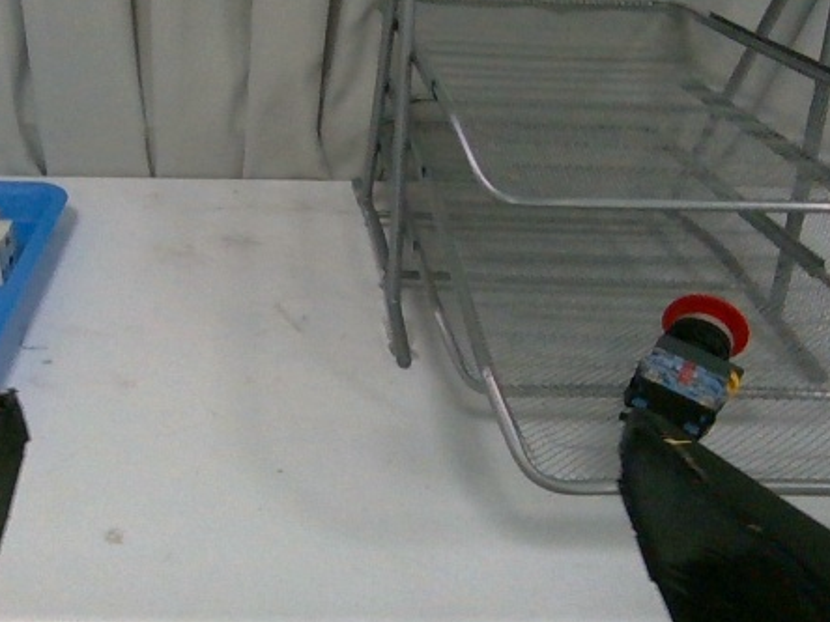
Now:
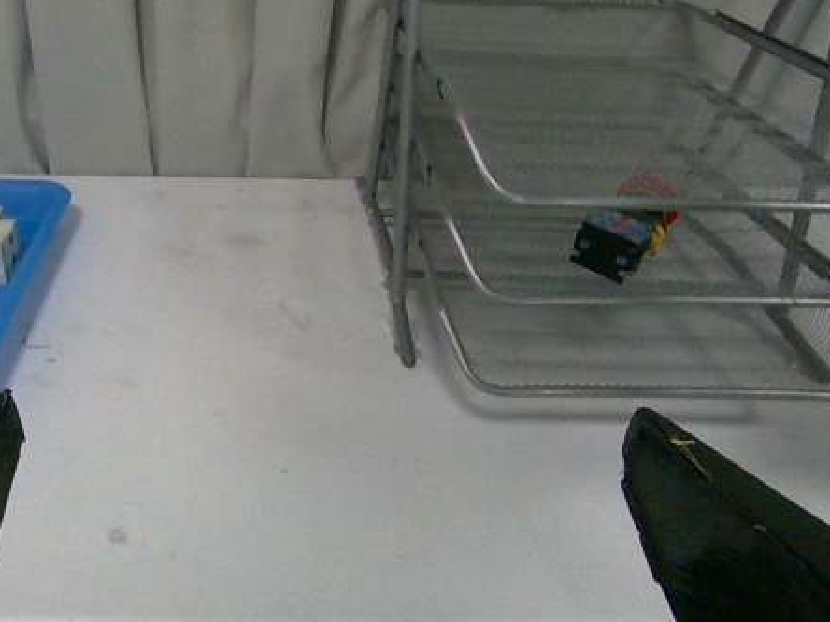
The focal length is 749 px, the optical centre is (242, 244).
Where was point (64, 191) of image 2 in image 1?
[61, 193]
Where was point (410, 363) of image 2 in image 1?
[405, 363]
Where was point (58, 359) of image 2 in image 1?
[55, 361]
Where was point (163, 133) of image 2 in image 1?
[160, 135]
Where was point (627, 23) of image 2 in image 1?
[621, 24]
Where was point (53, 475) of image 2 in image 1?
[50, 476]
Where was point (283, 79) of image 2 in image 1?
[279, 81]
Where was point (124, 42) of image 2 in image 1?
[120, 44]
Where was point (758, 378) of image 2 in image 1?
[752, 377]
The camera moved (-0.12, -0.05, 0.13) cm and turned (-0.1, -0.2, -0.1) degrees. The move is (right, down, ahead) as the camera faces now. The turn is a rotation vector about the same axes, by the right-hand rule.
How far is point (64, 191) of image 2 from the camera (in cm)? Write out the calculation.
Match in image 1: (61, 193)
Lens distortion: small
Corrected for the turn = (61, 193) rotated by (0.1, 0.2, 0.1) degrees = (64, 191)
Shift in x = 64 − 64 = 0 px, too small to triangulate
Estimated depth ≈ 66.0 cm
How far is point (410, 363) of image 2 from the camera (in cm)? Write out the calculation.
Match in image 1: (405, 363)
Lens distortion: small
Corrected for the turn = (405, 363) rotated by (0.1, 0.2, 0.1) degrees = (407, 362)
Shift in x = 407 − 410 = -3 px, too small to triangulate
Estimated depth ≈ 50.8 cm
